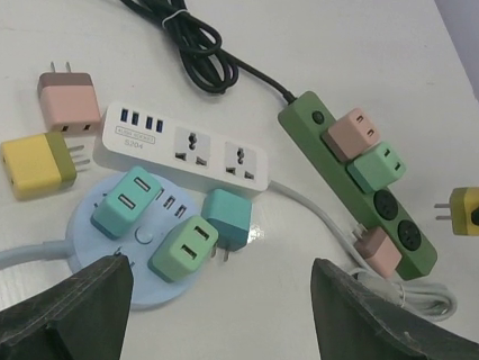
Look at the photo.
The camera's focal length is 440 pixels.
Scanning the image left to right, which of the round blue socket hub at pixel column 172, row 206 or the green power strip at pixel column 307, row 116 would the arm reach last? the green power strip
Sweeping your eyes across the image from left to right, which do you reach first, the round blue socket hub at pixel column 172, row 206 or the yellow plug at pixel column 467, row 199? the round blue socket hub
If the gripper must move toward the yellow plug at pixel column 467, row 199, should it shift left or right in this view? right
